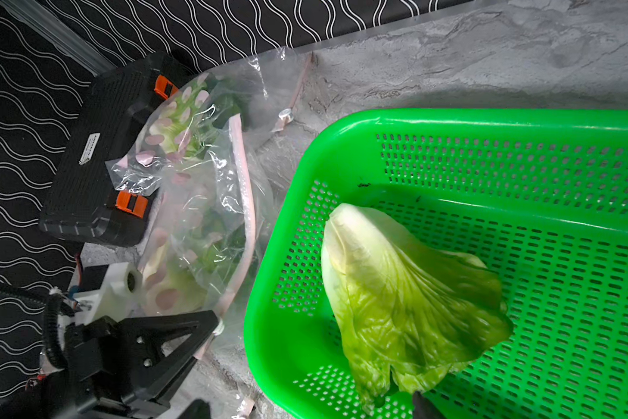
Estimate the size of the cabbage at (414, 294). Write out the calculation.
Actual size ≈ 13.7 cm
Edge pixels: (389, 216), (442, 379)
Apparent size = √((442 − 389)² + (379 − 216)²) = 171 px
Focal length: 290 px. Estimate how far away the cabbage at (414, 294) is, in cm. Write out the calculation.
Distance = focal length × actual size ÷ apparent size = 290 × 13.7 ÷ 171 = 23.2 cm
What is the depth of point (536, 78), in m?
0.313
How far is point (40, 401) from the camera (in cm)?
23.1
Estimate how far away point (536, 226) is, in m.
0.275
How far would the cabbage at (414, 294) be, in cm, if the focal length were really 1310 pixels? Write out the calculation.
Distance = focal length × actual size ÷ apparent size = 1310 × 13.7 ÷ 171 = 105.0 cm
